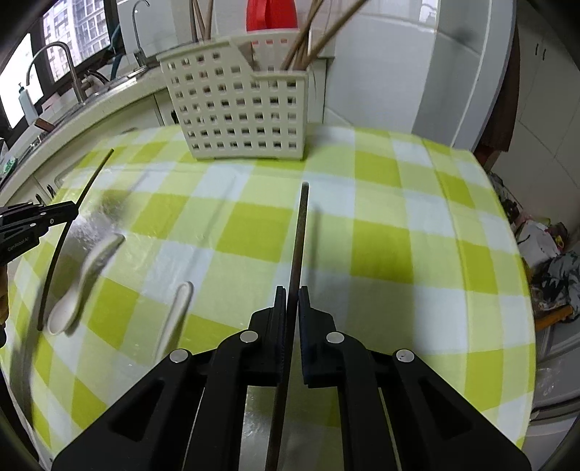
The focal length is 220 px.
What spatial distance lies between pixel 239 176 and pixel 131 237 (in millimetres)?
137

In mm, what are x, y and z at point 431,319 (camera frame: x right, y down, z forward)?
(111, 63, 144)

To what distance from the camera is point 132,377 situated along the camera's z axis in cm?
11.8

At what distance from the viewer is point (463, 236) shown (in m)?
0.186

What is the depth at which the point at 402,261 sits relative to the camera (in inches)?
6.84

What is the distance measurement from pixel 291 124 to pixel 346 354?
0.679ft

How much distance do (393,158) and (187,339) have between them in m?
0.297

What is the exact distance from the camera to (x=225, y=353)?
6.7 centimetres

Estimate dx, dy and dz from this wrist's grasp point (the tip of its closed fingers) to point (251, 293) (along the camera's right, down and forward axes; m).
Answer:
(-0.031, 0.004, 0.033)

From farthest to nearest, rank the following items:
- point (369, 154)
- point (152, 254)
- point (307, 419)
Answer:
1. point (369, 154)
2. point (152, 254)
3. point (307, 419)

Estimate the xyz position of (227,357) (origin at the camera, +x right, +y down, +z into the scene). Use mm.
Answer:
(-21, 39, 65)

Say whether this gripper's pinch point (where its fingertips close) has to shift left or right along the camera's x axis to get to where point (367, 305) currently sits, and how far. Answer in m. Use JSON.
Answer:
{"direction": "right", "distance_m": 0.056}

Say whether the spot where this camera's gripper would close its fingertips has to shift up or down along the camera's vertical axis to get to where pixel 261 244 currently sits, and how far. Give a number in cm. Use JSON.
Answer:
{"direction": "up", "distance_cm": 3.2}

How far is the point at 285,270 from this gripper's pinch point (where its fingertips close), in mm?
45

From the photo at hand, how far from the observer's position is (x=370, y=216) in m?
0.201

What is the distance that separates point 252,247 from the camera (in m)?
0.184

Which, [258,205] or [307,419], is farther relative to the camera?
[258,205]

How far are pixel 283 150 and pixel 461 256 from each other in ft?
0.718

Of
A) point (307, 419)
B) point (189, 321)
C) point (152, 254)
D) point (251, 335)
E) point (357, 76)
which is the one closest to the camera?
point (251, 335)

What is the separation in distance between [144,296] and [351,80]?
1.893 feet

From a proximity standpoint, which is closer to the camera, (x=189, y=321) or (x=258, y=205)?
(x=189, y=321)

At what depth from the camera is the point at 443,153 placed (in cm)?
27.3

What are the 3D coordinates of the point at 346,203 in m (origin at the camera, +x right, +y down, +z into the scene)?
(0.053, -0.035, 0.210)

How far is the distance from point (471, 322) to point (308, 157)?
246mm

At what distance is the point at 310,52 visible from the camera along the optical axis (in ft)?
0.426

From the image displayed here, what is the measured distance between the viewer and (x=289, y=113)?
0.638ft

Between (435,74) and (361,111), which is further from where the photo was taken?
(361,111)
